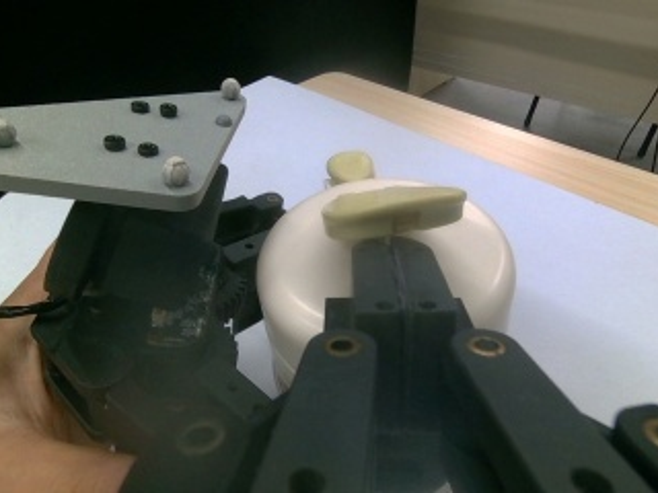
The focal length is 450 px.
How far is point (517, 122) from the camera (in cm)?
170.4
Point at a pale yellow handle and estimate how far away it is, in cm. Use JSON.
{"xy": [395, 208], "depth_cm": 9.8}
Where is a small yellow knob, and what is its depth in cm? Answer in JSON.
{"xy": [350, 165], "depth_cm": 17.5}
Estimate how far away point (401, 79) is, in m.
1.290
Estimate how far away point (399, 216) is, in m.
0.100
